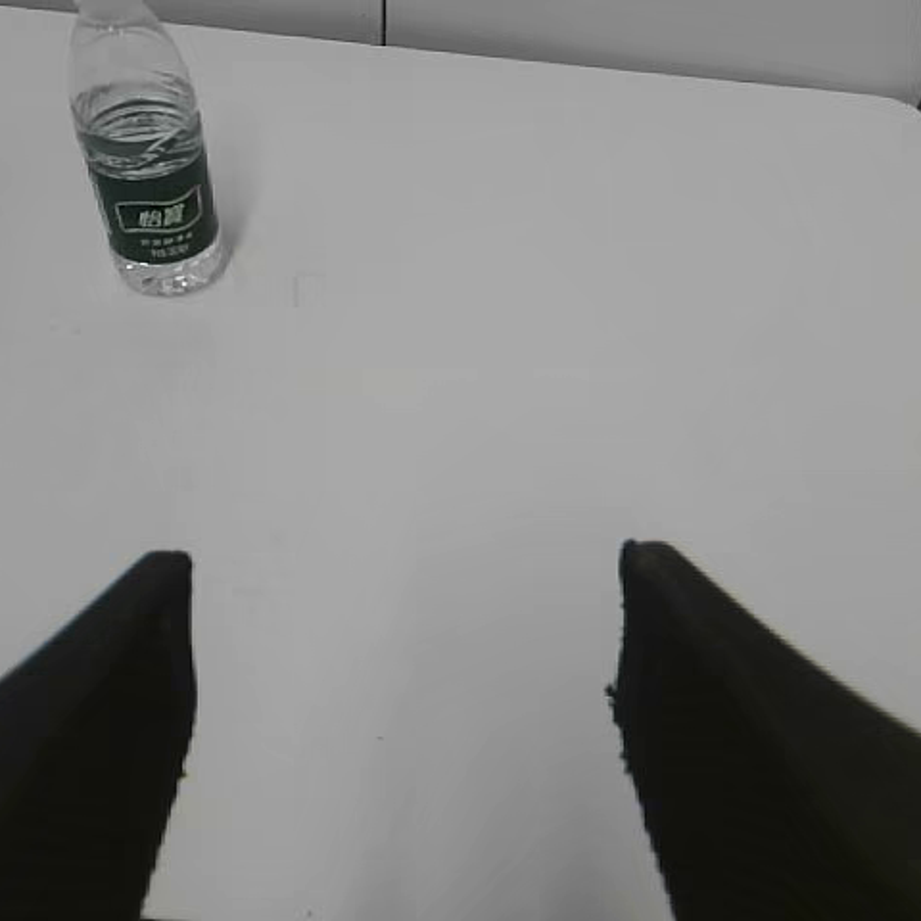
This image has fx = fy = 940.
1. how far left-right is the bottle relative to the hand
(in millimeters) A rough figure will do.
Left: 117 mm.
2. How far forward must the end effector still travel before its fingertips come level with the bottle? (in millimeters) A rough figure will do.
345 mm.
